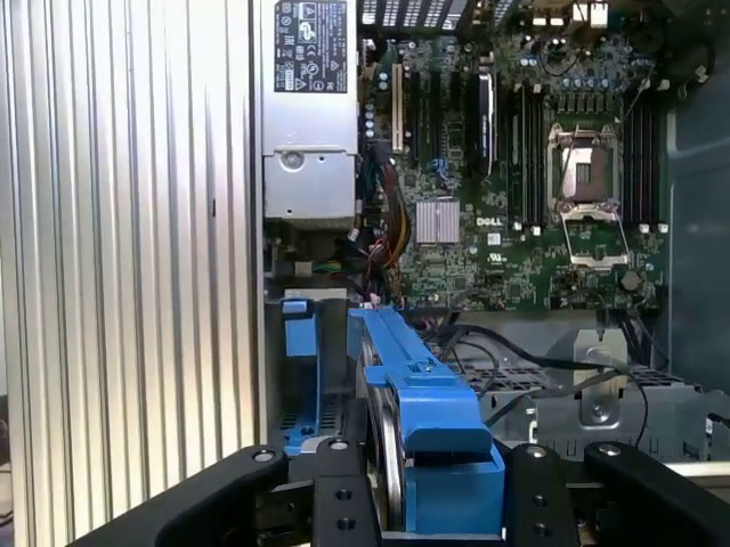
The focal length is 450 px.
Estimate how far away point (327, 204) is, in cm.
31.1
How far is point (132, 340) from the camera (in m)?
0.474
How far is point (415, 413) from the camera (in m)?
0.103
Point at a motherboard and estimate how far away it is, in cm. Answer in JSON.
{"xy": [526, 131], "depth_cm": 45.9}
